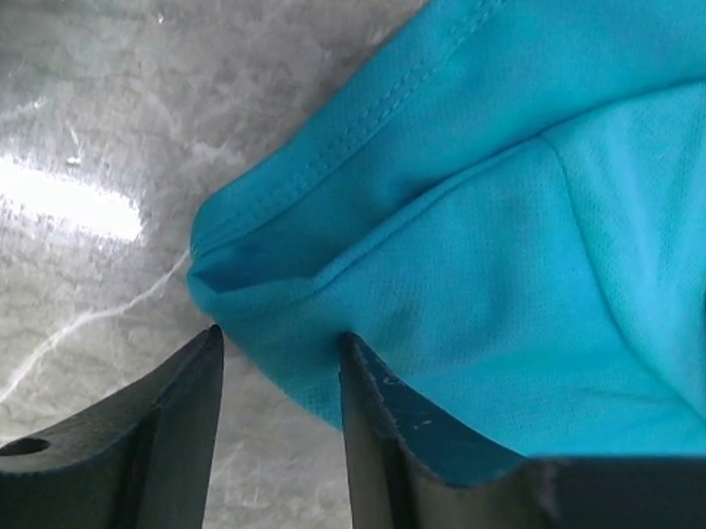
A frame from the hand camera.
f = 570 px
I need the approach-axis distance from the fingertips to the fabric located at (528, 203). Use cm. A rough figure will do. Number only. 3
left or right of the jaws: the fabric right
